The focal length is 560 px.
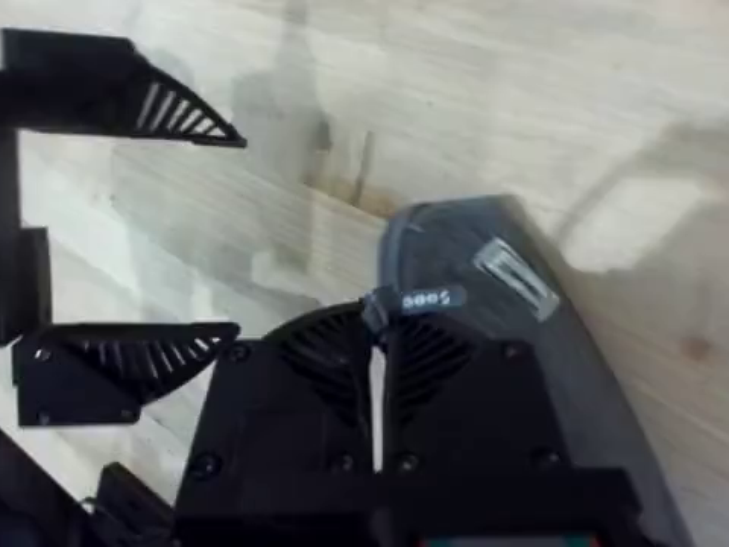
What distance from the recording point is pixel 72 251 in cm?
48.0

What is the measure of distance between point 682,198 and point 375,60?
179 mm

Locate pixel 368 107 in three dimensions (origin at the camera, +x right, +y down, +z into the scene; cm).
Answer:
(0.2, -9.8, 32.6)

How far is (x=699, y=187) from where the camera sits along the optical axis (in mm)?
249

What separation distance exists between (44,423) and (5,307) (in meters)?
0.056

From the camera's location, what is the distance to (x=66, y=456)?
0.517 meters

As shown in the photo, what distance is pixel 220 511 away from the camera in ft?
0.370

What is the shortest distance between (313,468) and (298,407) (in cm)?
2.1

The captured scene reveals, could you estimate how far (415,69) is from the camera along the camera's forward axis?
30.8 centimetres

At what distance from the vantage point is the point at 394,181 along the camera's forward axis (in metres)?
0.323

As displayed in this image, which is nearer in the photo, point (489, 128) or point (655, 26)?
point (655, 26)

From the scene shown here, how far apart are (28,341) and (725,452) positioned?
12.72 inches

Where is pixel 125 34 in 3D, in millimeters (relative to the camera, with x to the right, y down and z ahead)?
(-181, -181, 419)

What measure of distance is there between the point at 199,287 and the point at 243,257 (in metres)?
0.050

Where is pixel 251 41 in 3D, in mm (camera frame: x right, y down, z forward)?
(-74, -152, 362)

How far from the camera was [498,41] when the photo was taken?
0.284 m

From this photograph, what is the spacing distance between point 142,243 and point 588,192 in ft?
1.080

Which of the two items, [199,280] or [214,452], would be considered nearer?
[214,452]

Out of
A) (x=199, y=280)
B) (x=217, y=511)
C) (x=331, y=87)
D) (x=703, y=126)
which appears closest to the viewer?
(x=217, y=511)

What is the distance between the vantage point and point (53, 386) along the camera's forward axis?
0.834 ft

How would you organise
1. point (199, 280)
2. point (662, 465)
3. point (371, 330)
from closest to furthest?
1. point (371, 330)
2. point (662, 465)
3. point (199, 280)

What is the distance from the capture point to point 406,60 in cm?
31.0

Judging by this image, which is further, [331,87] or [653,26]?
[331,87]
